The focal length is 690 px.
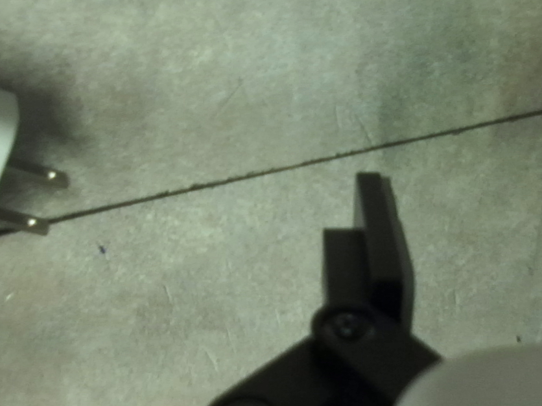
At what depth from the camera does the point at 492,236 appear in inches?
9.16

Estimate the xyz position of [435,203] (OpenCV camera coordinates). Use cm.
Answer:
(5.2, 0.0, 21.7)

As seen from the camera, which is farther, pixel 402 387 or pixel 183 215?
pixel 183 215

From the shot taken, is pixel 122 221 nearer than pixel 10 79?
No

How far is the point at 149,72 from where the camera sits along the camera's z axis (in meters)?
0.167

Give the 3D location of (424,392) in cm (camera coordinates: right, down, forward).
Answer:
(1.7, 2.1, 7.9)

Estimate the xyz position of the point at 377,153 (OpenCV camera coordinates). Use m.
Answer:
(0.031, -0.015, 0.200)

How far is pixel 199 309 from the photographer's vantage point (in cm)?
20.4

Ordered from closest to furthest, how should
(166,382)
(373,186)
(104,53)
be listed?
(373,186), (104,53), (166,382)

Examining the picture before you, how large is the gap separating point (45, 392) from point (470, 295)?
14.2 centimetres

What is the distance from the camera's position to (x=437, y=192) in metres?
0.215

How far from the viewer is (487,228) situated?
0.756 feet

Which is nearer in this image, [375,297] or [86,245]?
[375,297]

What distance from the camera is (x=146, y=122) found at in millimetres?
172

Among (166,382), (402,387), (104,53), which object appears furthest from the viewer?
(166,382)

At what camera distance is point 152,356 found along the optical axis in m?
0.206

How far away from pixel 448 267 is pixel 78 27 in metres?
0.142

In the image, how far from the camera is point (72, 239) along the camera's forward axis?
0.584 feet

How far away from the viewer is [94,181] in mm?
175

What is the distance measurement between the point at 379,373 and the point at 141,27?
0.102 m

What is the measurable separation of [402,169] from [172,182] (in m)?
0.069

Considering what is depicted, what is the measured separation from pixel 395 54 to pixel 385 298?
3.78 inches

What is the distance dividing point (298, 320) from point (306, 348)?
0.365 ft
